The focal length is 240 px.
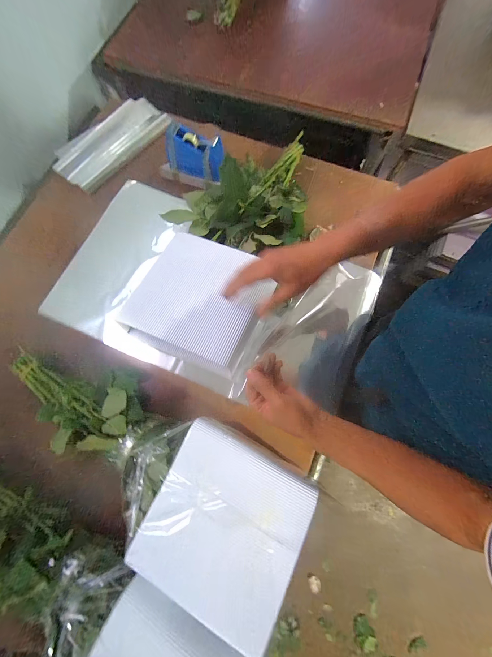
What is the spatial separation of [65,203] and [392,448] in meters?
0.87

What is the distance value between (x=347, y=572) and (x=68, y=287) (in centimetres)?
151.7

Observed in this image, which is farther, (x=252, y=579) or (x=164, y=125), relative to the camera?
(x=164, y=125)

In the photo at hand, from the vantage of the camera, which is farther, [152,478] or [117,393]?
[117,393]

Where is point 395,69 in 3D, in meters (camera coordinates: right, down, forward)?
(0.631, -1.087, 1.027)

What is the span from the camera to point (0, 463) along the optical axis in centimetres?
50.5

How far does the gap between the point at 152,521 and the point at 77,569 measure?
0.17 m

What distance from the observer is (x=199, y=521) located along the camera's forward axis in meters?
0.33

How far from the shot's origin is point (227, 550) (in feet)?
1.04

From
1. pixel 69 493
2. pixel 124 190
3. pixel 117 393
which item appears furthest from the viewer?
pixel 124 190

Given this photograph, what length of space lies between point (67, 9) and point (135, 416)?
0.96 m

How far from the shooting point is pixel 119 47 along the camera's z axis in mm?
661

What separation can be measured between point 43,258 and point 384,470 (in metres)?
0.93

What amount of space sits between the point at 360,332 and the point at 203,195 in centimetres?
46.8

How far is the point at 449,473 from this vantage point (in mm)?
290

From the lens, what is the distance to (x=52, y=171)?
0.67 metres

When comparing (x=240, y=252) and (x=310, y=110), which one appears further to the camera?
(x=310, y=110)

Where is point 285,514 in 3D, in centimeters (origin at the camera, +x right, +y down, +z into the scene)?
(5.5, 25.7, 32.4)

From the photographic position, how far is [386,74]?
1.05m

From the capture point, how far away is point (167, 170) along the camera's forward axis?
0.65 m

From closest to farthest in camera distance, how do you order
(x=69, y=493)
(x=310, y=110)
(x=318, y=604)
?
(x=69, y=493) → (x=310, y=110) → (x=318, y=604)

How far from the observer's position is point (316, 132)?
2.964ft

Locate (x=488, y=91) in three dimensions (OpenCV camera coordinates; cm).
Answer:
(79.9, -77.7, 79.5)
